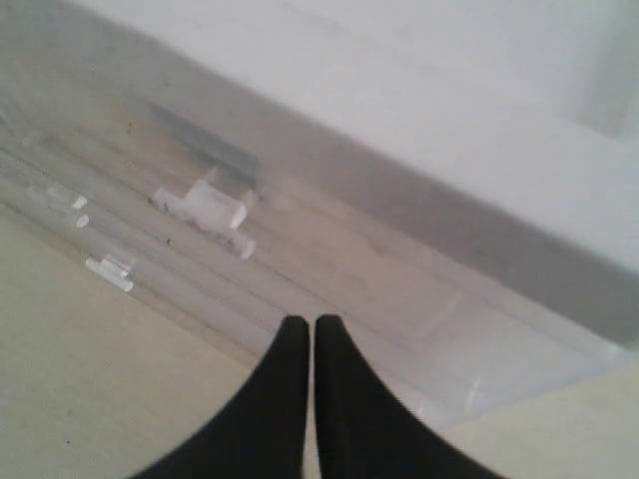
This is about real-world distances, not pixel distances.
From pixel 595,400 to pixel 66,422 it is 291 mm.
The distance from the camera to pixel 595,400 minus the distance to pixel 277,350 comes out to 184 mm.
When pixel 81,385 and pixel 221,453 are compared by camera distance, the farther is pixel 81,385.
